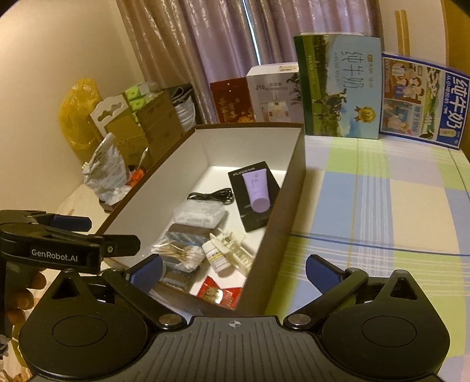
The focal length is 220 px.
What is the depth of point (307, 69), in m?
0.410
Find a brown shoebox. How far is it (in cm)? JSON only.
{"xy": [198, 163], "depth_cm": 49.5}
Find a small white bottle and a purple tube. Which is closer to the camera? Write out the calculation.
Small white bottle: at (219, 263), depth: about 30.5 cm
Purple tube: at (255, 179), depth: about 35.9 cm
Comparison: 30.5 < 35.9
Closer to the camera: small white bottle
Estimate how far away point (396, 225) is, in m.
0.296
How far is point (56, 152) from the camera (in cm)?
111.3
